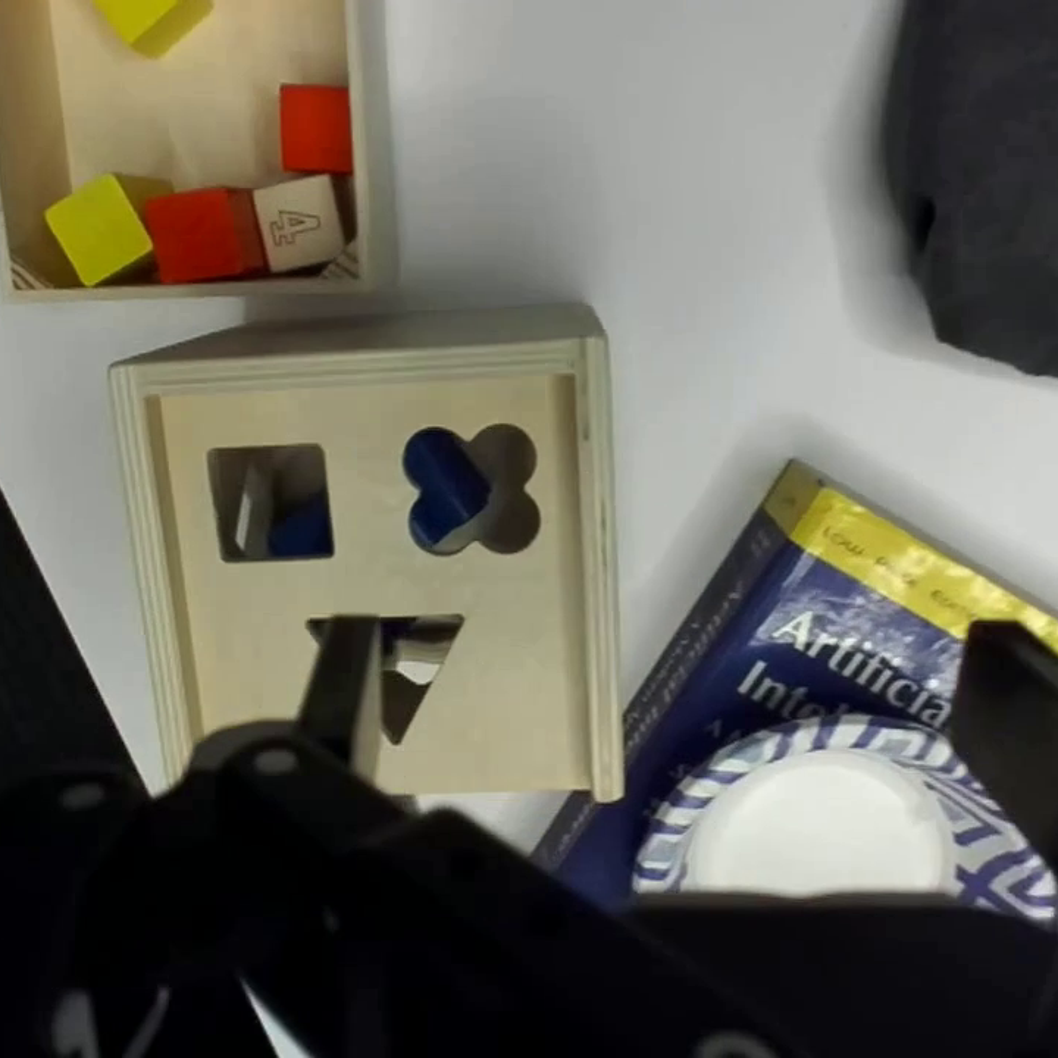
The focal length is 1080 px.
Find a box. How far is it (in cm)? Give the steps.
Location: (291, 401)
Endpoints: (138, 573), (614, 552)
Size in the image = √((614 − 138)² + (573 − 552)²) = 476 px
Physical size ≈ 13.9 cm
Distance = focal length × physical size ÷ size in the image = 1080 × 13.9 ÷ 476 = 31.5 cm
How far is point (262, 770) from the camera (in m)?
0.113
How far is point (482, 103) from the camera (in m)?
0.406
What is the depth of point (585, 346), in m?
0.289
